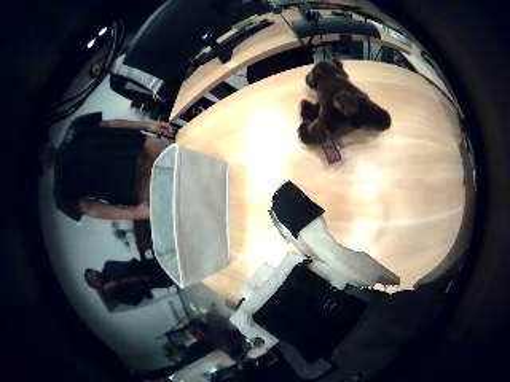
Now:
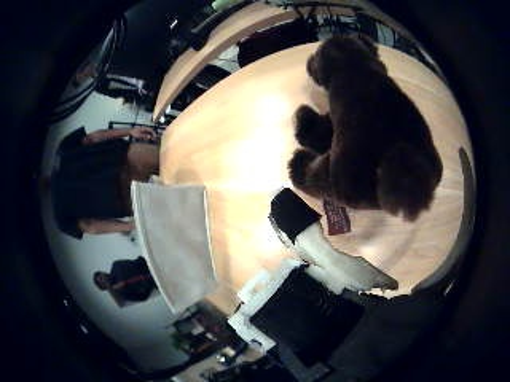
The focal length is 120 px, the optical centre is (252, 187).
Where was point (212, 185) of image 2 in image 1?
[235, 159]
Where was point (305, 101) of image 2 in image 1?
[304, 98]
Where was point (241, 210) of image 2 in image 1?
[262, 172]
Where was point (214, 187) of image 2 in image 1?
[237, 160]
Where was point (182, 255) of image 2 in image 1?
[204, 215]
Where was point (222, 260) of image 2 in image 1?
[239, 226]
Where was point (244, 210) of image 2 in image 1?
[264, 171]
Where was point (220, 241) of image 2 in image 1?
[239, 206]
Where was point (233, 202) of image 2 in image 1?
[255, 168]
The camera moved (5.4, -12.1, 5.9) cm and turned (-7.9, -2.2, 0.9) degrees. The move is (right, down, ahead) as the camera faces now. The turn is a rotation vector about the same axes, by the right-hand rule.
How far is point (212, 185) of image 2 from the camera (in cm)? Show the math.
Match in image 1: (235, 159)
Lens distortion: small
Corrected for the turn = (235, 159) rotated by (7.9, 2.2, -0.9) degrees = (238, 141)
Disparity in y = 141 - 185 = -44 px
Pixels from centre = 141 - 187 = -46 px
Depth = (focal length · move down - pixels from centre · move ahead) / disparity = (120 · (-12.1) - (-46) · 5.9) / (-44) = (-1452 - (-271.4)) / (-44) = -1180.6 / (-44) = 26.8 cm
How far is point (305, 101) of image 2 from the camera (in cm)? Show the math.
Match in image 1: (304, 98)
Lens distortion: too large to triangulate
Estimated depth ≈ 14.3 cm
